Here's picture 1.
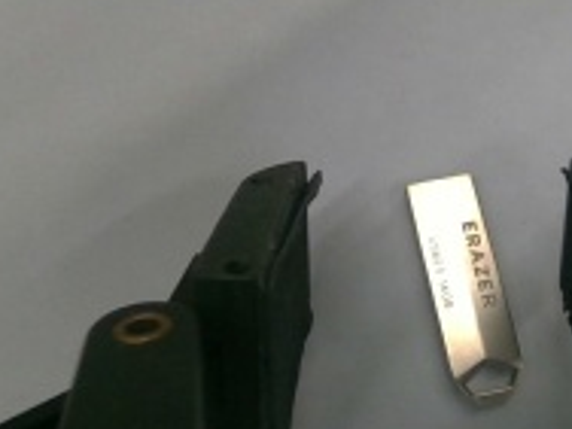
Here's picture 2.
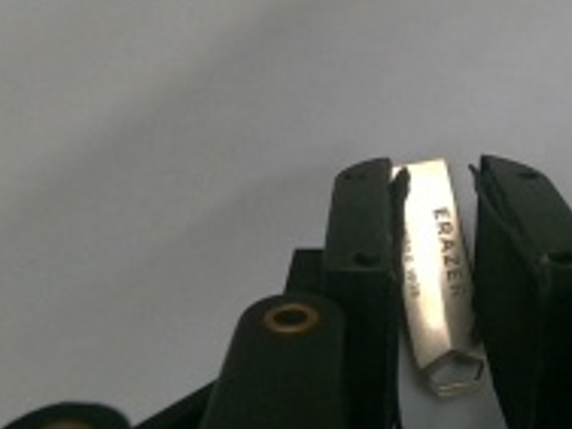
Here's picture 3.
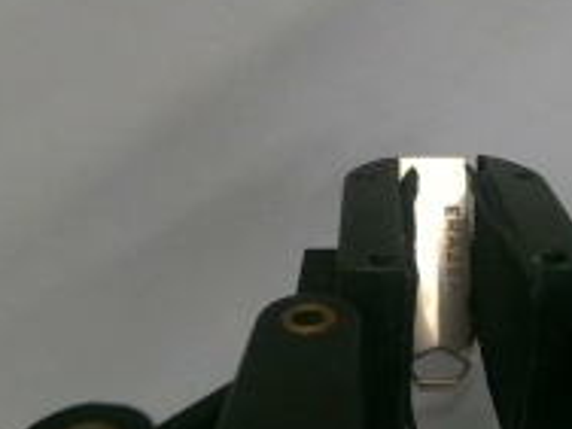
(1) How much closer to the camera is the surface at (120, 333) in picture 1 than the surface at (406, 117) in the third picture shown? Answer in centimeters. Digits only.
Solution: 6
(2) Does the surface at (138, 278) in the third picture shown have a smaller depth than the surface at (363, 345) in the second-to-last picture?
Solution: no
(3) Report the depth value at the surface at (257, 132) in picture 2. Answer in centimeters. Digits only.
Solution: 12
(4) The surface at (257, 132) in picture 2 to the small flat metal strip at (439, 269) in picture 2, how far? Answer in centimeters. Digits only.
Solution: 5
